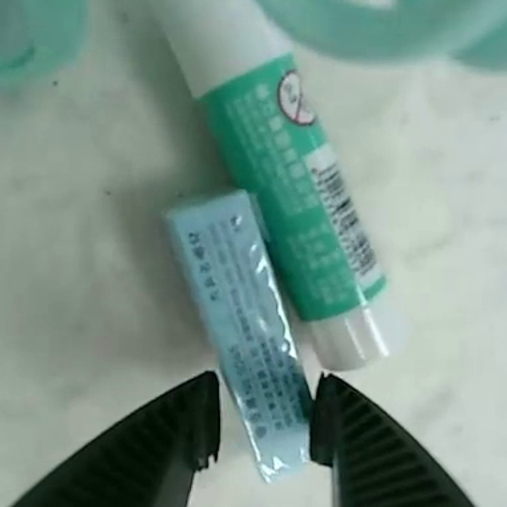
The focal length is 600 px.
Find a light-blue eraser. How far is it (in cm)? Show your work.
Pixel: (246, 325)
Edges: (205, 200), (294, 467)
Size in pixels = sqrt((294 - 205)^2 + (467 - 200)^2) = 281 px
Real size ≈ 6.3 cm
Distance = focal length * real size / size in pixels = 600 * 6.3 / 281 = 13.5 cm
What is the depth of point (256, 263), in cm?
12.6
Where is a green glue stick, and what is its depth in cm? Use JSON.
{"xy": [295, 194], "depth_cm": 12.6}
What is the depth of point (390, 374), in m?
0.150
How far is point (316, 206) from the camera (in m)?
0.127
